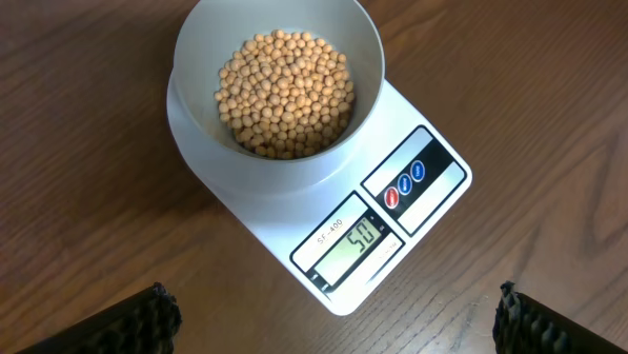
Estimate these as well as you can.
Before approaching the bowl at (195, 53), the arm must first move 0.085 meters left and 0.056 meters up.
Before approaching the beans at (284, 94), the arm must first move 0.035 meters left and 0.030 meters up.
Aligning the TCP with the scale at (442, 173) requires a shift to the right.
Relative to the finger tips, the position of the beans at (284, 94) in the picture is higher.
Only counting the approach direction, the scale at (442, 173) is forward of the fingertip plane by 0.171 meters.
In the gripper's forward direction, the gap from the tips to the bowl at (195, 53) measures 0.146 meters.
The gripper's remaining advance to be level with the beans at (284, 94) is 0.156 meters.
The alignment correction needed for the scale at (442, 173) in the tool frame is 0.080 meters right and 0.032 meters down.
